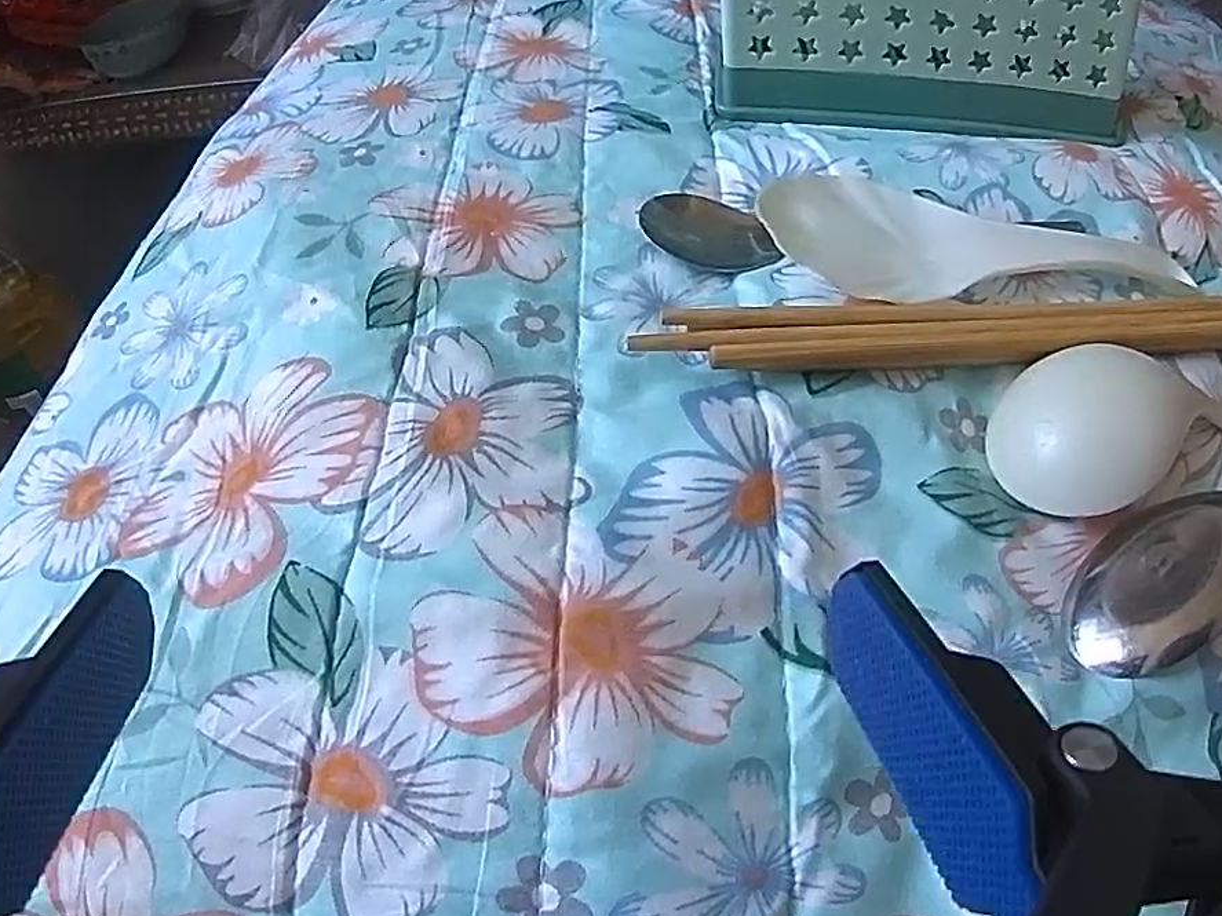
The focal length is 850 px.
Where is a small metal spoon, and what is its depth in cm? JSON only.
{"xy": [700, 230], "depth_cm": 27.4}
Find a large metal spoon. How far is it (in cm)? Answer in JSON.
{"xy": [1163, 570], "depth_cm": 15.4}
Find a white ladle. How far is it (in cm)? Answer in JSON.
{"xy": [1095, 433], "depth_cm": 17.5}
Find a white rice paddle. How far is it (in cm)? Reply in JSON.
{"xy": [916, 254], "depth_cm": 25.5}
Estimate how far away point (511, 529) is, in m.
0.196
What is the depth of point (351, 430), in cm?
22.3
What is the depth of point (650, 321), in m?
0.250
